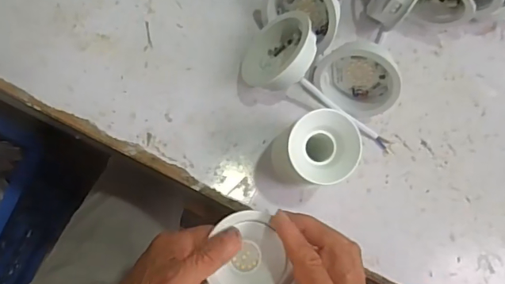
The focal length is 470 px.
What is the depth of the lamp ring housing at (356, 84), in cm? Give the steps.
Endpoints: (312, 79), (401, 79)
Physical span ≈ 7.9 cm
Span in pixels = 401 − 312 = 89 px
Depth = focal length × physical span / span in pixels = 470 × 7.9 / 89 = 41.7 cm
